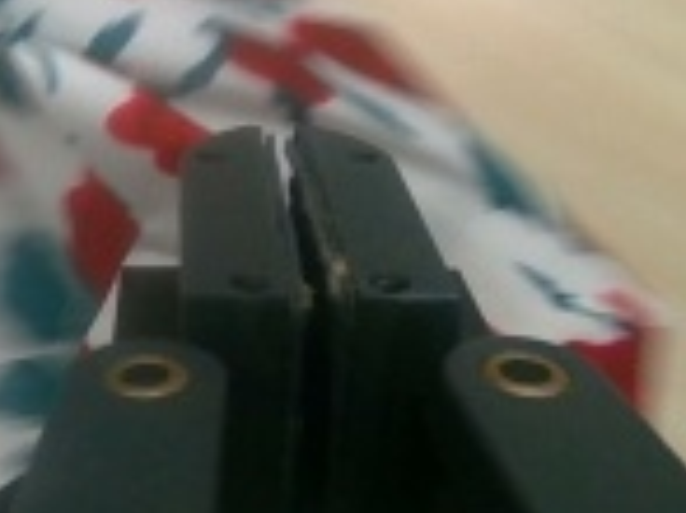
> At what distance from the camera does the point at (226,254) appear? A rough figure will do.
Approximately 8 cm
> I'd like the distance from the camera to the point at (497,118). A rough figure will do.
Approximately 19 cm
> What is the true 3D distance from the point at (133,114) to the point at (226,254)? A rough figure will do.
Approximately 8 cm
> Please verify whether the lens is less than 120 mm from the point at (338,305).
Yep
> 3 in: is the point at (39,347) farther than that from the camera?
Yep
